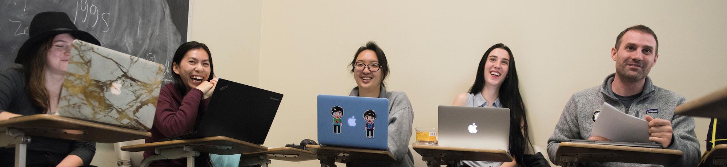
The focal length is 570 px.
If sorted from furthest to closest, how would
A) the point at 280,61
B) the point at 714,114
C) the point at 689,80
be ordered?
the point at 280,61 > the point at 689,80 > the point at 714,114

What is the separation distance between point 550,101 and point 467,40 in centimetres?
73

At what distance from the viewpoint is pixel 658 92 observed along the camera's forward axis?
3.04 metres

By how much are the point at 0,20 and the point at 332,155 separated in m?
1.65

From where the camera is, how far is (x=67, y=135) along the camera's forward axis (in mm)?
2100

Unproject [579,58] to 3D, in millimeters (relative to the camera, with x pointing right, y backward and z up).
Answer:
(1484, -3893, 173)

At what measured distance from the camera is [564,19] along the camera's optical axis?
3.96 m

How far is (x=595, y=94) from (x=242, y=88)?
193 cm

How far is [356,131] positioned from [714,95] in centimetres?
175

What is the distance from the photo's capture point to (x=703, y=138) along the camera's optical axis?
3602 mm

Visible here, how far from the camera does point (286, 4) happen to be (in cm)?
471

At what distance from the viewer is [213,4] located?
412cm

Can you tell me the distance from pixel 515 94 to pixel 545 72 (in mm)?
326

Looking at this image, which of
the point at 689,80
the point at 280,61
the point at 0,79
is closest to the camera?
the point at 0,79

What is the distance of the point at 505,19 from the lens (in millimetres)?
4121

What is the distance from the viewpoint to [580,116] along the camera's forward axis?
3115mm

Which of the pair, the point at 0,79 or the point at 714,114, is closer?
the point at 714,114

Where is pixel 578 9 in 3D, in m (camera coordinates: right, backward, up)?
(1.50, -3.94, 0.52)

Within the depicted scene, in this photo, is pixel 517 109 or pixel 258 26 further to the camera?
pixel 258 26

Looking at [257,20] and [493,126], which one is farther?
[257,20]

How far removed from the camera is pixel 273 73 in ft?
15.4

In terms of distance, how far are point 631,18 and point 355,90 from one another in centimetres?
193

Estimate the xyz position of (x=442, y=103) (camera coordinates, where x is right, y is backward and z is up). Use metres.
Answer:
(0.59, -4.22, -0.15)
